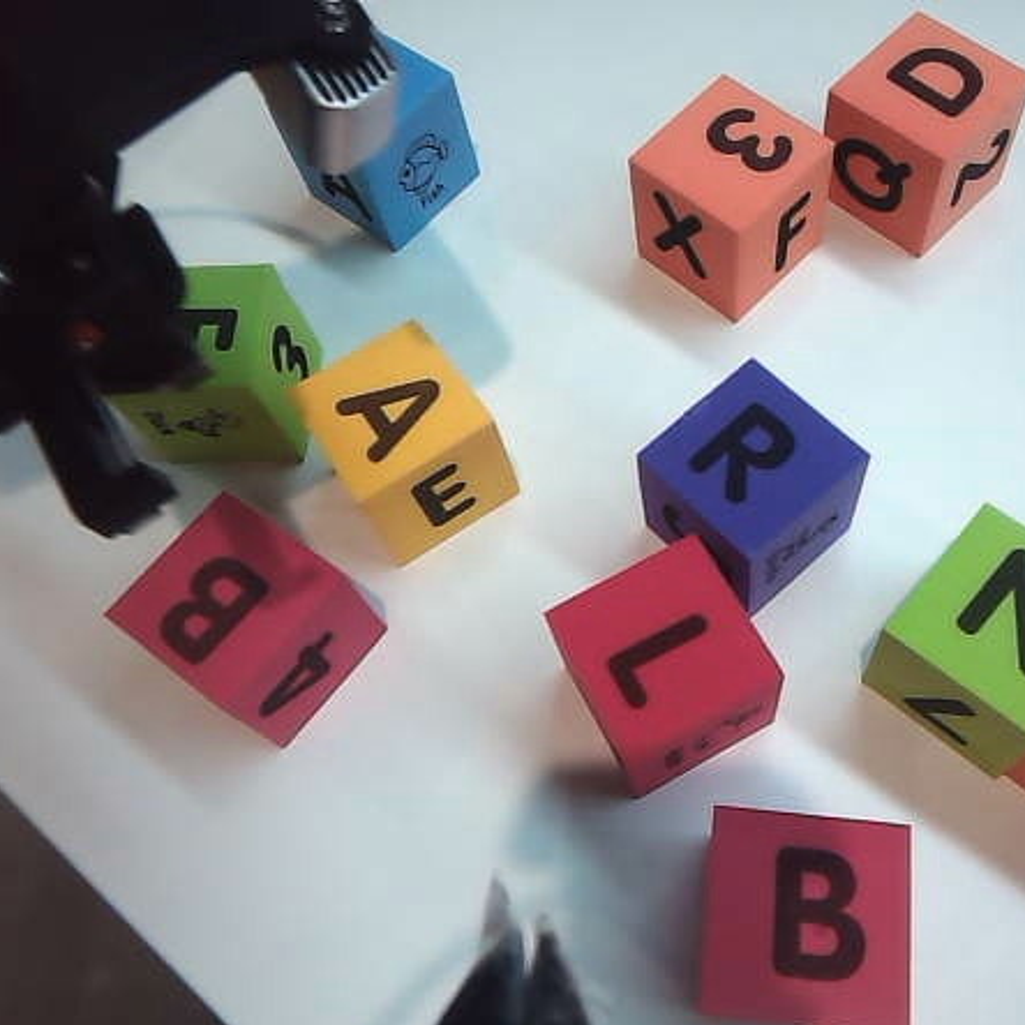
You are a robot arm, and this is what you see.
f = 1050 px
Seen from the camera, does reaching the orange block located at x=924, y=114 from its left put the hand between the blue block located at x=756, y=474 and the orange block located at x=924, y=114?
Yes.
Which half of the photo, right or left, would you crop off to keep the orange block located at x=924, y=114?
Left.
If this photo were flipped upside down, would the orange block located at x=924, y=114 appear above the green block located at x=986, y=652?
No.
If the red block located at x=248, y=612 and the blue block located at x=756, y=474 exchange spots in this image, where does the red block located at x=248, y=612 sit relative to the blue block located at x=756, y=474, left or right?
Right.
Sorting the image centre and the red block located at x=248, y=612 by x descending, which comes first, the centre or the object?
The centre.
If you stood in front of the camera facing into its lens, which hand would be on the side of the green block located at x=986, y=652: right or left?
Left.
